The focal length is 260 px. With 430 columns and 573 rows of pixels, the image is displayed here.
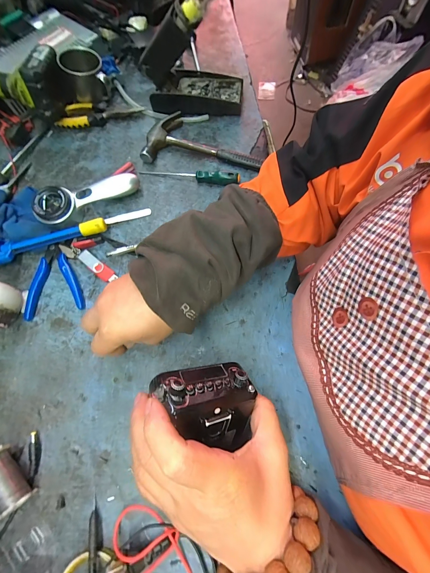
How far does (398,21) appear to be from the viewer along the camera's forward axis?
3.916 ft

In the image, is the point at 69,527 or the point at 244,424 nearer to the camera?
the point at 244,424

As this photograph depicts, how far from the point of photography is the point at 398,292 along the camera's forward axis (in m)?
0.175

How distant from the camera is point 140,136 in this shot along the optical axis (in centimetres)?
47.2

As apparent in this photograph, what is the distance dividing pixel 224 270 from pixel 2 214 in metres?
0.342

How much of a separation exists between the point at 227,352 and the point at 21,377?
269 mm

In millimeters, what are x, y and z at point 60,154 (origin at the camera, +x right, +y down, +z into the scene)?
(-273, -235, 468)

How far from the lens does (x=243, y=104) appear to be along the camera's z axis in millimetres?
485

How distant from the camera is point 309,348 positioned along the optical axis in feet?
0.812

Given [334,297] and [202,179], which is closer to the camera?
[334,297]

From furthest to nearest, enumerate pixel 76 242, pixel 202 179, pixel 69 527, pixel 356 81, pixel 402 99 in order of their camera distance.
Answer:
pixel 356 81 → pixel 202 179 → pixel 76 242 → pixel 69 527 → pixel 402 99

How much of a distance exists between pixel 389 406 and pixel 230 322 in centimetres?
20.2

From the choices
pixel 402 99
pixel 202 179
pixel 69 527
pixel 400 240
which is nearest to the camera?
pixel 400 240

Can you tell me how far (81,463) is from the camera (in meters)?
0.308

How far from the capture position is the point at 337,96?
4.215 ft

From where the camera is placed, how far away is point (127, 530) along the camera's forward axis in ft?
0.936

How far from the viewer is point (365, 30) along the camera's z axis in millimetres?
1292

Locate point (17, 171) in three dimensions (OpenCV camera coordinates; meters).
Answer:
(-0.341, -0.198, 0.457)

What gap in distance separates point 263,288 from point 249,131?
290 millimetres

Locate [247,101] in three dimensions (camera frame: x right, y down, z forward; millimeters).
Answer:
(60, -341, 489)

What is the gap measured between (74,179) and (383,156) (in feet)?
1.465

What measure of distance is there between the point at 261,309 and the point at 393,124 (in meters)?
0.233
